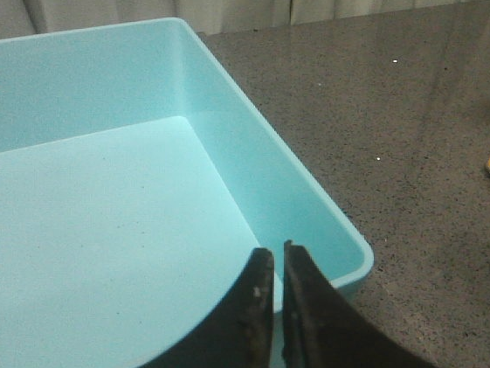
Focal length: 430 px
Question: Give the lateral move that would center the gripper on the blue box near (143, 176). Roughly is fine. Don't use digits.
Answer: Left eleven centimetres.

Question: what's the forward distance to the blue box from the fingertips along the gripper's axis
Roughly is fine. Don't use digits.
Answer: Twenty-five centimetres.

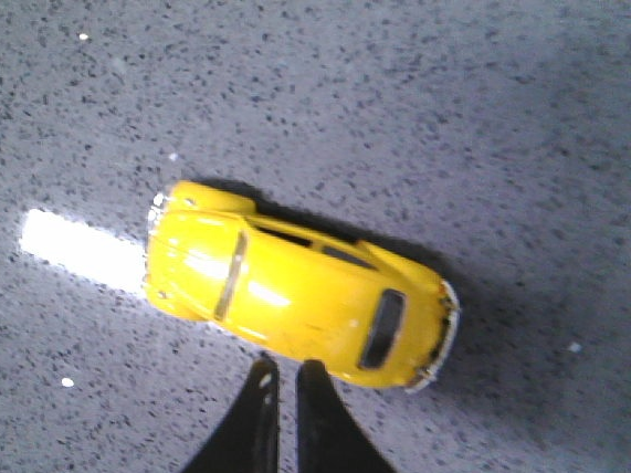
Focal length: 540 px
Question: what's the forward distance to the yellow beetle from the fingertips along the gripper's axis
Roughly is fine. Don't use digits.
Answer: Five centimetres.

